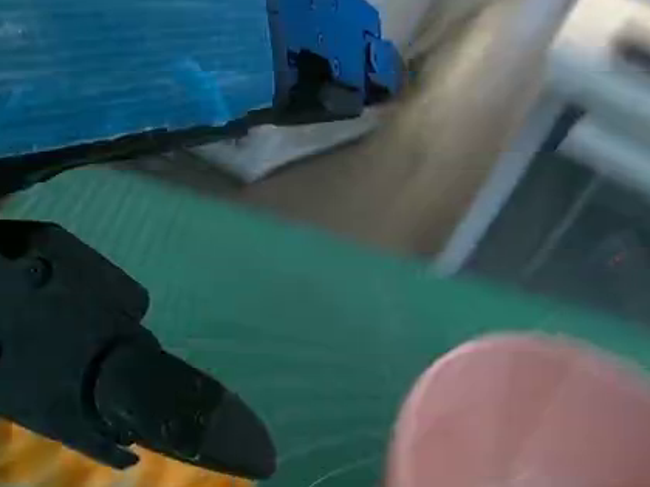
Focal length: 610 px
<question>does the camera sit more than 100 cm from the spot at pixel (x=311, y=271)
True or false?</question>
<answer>False.</answer>
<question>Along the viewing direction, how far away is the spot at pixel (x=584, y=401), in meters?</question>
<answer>Roughly 0.320 m.</answer>
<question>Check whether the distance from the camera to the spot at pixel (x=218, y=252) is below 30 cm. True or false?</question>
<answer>False.</answer>
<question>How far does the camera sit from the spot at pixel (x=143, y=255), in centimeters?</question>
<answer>Roughly 38.1 cm.</answer>
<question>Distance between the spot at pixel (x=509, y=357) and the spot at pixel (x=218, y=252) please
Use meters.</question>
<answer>Roughly 0.200 m.</answer>
